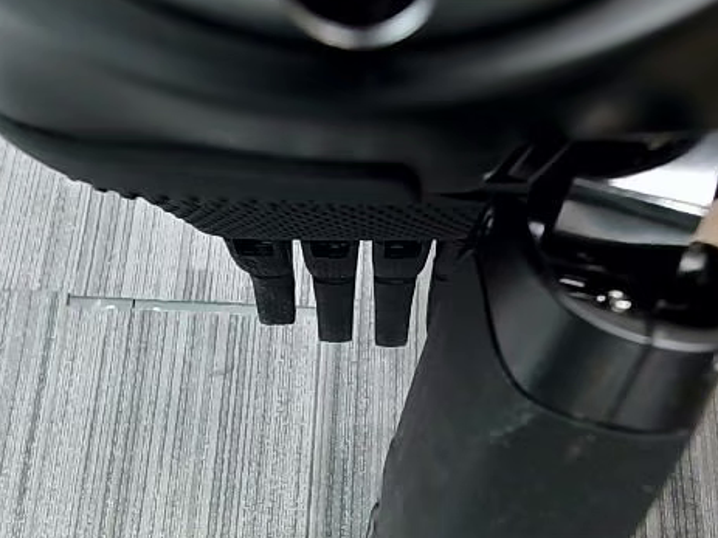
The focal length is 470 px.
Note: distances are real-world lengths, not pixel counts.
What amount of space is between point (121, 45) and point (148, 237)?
562mm

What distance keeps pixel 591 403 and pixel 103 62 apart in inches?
2.40

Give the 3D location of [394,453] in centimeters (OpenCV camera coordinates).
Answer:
(0.6, 3.0, 7.4)

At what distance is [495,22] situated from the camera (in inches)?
1.80

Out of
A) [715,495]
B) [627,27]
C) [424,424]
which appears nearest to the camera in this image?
[627,27]

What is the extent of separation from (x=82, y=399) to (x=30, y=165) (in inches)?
11.56

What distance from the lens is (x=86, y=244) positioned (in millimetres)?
562

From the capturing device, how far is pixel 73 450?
0.488 meters

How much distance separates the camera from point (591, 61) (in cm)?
4.6

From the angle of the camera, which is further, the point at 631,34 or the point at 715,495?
the point at 715,495

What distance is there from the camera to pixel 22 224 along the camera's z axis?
0.570 m

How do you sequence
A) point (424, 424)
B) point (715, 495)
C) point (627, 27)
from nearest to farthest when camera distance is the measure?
point (627, 27) → point (424, 424) → point (715, 495)

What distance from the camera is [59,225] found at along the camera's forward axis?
56.9 centimetres

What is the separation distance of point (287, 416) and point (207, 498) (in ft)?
0.377

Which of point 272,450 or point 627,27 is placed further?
point 272,450

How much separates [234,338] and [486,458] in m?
0.496

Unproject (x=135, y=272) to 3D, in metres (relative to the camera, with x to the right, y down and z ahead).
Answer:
(-0.255, 0.006, 0.550)

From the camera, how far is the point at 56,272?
0.551 m

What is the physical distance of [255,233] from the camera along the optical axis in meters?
0.091

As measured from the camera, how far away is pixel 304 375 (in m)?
0.509

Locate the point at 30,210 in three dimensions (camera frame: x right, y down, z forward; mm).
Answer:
(-384, -66, 576)

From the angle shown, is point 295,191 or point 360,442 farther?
point 360,442
